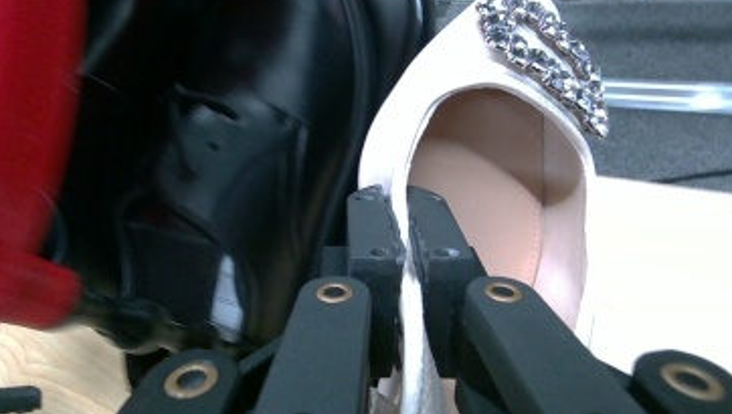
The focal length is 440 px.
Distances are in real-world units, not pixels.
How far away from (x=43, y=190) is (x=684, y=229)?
39.5 centimetres

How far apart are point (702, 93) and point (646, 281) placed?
102.3cm

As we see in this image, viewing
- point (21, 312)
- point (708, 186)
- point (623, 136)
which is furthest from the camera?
point (623, 136)

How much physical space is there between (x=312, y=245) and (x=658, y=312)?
0.835ft

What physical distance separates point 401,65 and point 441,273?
0.190 meters

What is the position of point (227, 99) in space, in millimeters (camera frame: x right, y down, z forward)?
(-69, -53, 216)

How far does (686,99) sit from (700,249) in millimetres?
973

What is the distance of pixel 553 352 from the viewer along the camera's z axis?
0.194 ft

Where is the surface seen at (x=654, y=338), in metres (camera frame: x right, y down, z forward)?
(0.199, 0.091, 0.308)

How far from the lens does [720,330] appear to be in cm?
29.8

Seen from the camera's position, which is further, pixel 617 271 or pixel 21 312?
pixel 617 271

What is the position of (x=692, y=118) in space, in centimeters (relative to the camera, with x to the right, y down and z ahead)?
(77.7, -21.2, 105.2)

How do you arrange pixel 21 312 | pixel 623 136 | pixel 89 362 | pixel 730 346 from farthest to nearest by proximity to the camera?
pixel 623 136
pixel 89 362
pixel 730 346
pixel 21 312

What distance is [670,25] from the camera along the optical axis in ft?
3.951

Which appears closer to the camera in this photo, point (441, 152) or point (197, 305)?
point (441, 152)

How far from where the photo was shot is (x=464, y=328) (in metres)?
0.077

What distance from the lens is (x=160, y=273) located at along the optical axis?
20.8 cm

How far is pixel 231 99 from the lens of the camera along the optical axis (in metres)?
0.217

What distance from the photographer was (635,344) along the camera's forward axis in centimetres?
31.0

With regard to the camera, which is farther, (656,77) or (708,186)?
(656,77)

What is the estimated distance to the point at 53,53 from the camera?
83 mm

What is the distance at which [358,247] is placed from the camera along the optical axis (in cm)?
8.4

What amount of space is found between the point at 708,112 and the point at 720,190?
21.8cm
